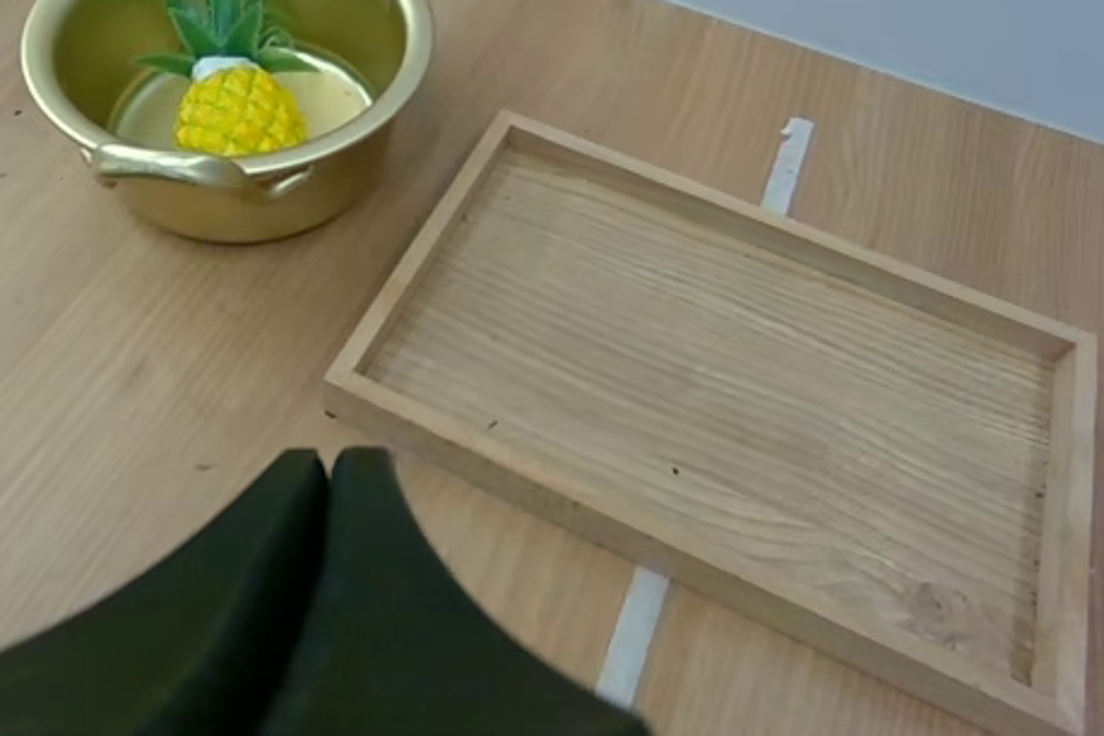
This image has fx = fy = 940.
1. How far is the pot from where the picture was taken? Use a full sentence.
Relative to the camera, the pot sits at a depth of 43.5 cm.
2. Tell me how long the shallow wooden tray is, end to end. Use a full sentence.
In the real world, the longest dimension of the shallow wooden tray is about 25.8 cm.
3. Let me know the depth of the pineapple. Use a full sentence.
Along the camera's viewing axis, the pineapple is 36.8 cm out.
